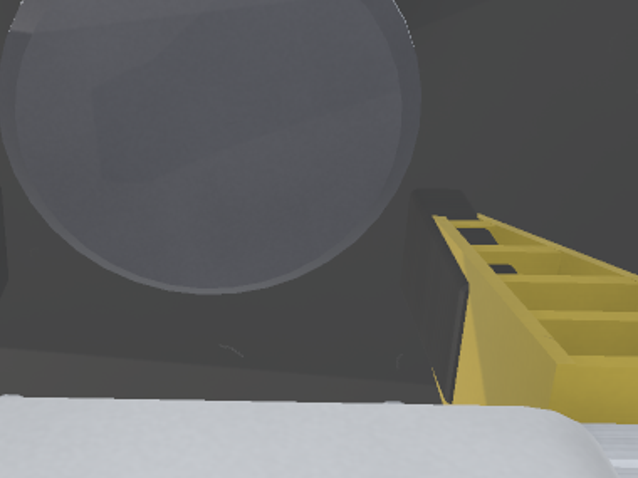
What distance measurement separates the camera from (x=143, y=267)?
0.161m

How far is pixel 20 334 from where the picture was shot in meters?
0.298

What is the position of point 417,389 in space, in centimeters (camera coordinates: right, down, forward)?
(3.4, 5.3, 32.3)

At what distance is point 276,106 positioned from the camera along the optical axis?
147 millimetres

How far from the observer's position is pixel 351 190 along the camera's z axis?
15.6 centimetres

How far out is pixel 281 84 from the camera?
0.145 m

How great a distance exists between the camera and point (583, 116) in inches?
10.83

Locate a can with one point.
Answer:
[210,77]

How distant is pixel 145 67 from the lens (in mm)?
141

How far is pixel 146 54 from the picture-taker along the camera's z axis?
14.0 centimetres

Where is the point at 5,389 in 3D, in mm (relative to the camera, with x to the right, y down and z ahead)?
(-113, 55, 309)
